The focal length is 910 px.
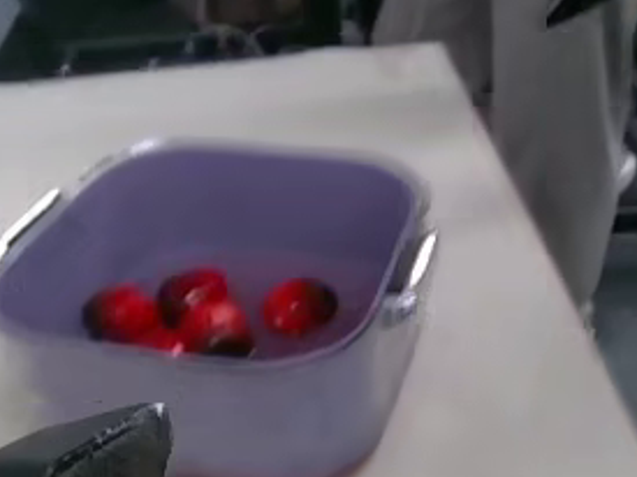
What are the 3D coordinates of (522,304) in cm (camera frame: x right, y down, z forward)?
(9.5, 3.1, 42.0)

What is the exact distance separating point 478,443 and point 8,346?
0.177m

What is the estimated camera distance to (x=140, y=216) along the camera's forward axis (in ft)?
1.405

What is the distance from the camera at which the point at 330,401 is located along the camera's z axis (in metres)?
0.318

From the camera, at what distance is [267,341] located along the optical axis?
1.304 ft

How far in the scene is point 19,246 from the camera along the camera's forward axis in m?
0.368

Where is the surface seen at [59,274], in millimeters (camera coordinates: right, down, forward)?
(-107, 16, 390)

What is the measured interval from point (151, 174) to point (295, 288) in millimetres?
83

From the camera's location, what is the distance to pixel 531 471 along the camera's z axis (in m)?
0.333

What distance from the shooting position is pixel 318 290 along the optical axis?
41.0cm

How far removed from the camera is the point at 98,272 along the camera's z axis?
415 millimetres

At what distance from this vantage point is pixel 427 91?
2.070 ft

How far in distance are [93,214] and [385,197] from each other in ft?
0.416

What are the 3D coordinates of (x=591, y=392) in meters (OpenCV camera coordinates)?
(0.114, 0.064, 0.368)

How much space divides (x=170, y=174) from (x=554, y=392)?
196 mm

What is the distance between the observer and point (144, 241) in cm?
43.3
